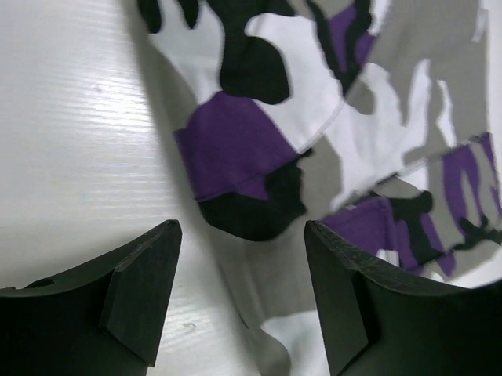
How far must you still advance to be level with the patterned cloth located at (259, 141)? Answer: 41 millimeters
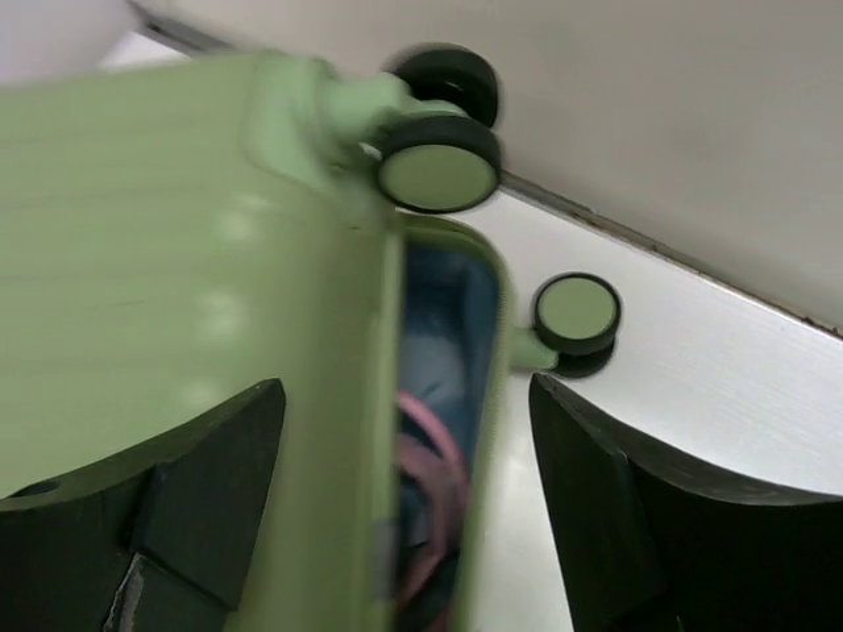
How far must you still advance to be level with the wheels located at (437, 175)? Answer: 91 millimeters
